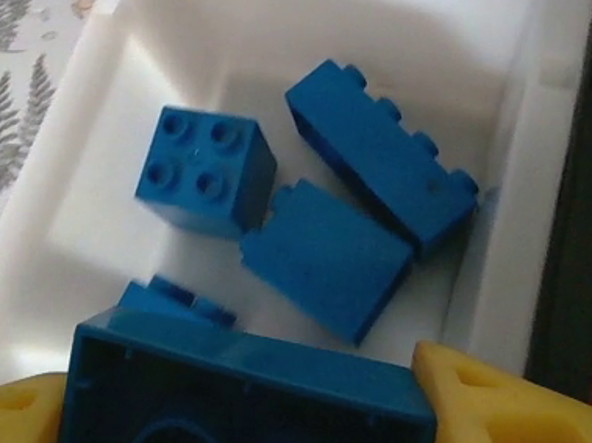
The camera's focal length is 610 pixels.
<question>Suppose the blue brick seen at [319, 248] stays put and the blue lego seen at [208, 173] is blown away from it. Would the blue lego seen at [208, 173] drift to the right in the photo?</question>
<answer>No.</answer>
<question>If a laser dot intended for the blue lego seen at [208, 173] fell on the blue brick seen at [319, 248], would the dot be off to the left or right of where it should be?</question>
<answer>Right.</answer>
